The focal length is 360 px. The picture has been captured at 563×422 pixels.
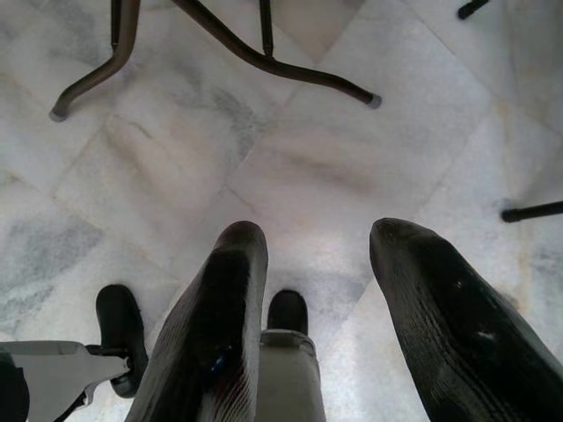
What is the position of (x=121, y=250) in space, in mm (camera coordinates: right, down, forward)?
(-306, 78, 671)

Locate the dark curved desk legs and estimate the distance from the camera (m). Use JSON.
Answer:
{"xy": [263, 62], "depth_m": 0.551}

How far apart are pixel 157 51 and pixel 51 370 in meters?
0.61

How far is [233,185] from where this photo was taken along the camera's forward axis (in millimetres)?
683

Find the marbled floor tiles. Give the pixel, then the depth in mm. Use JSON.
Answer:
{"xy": [290, 166], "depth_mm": 686}

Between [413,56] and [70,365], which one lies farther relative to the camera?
[413,56]

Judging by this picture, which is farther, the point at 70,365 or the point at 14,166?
the point at 14,166

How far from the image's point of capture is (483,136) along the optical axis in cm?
69.2

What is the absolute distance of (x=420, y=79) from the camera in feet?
2.33

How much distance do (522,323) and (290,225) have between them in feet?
2.00

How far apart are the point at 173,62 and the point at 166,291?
0.46 m

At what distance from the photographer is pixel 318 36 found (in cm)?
72.8

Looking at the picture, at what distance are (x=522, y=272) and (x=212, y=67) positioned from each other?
715 mm

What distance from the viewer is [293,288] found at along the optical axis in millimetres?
653

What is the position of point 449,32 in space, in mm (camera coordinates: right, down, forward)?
(340, -362, 729)

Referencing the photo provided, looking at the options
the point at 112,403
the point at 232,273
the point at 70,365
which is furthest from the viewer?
the point at 112,403

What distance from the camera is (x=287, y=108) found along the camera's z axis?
0.70 meters

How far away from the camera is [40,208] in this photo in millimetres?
689

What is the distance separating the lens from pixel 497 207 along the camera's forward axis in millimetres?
672
